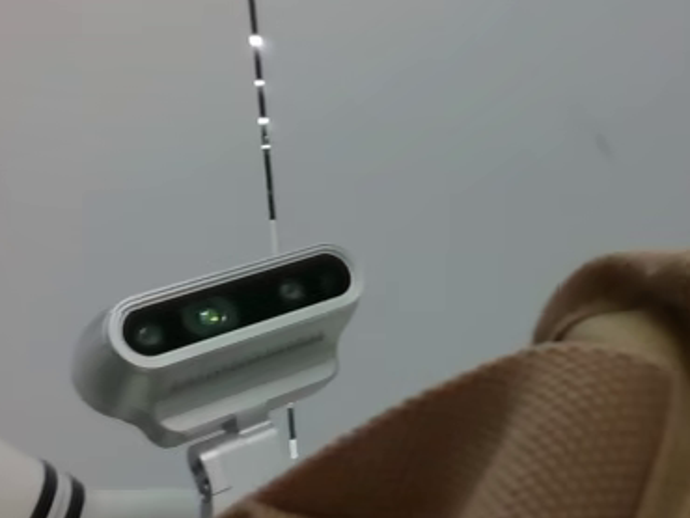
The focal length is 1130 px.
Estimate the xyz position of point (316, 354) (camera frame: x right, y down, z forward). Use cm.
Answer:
(-0.7, 2.3, 27.5)

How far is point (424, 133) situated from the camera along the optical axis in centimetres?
81.7

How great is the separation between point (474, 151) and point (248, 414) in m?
0.576

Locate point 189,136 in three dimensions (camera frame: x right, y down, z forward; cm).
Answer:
(-10.7, -8.5, 80.2)

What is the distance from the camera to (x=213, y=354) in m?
0.254

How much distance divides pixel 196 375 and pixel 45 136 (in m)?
0.571

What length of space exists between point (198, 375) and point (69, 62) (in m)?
0.580

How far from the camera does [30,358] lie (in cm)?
79.0

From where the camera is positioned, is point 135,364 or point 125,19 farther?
point 125,19

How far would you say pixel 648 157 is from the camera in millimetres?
835

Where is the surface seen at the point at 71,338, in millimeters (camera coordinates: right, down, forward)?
(-185, 54, 793)

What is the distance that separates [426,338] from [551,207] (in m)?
0.134

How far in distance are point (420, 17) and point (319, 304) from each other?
58.9 centimetres

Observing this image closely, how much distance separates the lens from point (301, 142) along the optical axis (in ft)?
2.654

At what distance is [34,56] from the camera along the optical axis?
2.604 feet

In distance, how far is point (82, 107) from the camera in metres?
0.796

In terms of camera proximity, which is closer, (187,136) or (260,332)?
(260,332)

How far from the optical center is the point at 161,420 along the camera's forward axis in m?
0.262

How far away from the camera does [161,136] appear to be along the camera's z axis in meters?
0.800

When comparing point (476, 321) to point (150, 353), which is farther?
point (476, 321)

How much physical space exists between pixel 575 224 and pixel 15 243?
0.393 m
